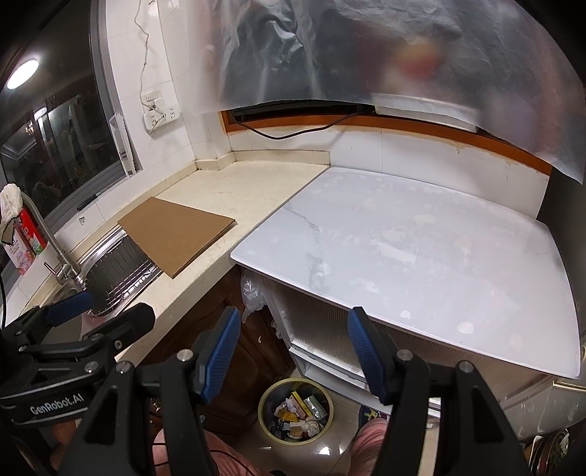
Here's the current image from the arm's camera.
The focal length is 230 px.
* **nearest pick (the spot at pixel (287, 162), the spot at pixel (141, 330)):** The spot at pixel (141, 330).
* **the spot at pixel (296, 89) distance from lens:** 44.2 cm.
* **the spot at pixel (287, 162)–the spot at pixel (389, 385) distance:** 68.5 cm.
* **nearer to lens (the spot at pixel (346, 426) / the spot at pixel (389, 385)):** The spot at pixel (389, 385).
* **the spot at pixel (314, 333) vs the spot at pixel (269, 333) closest:** The spot at pixel (314, 333).
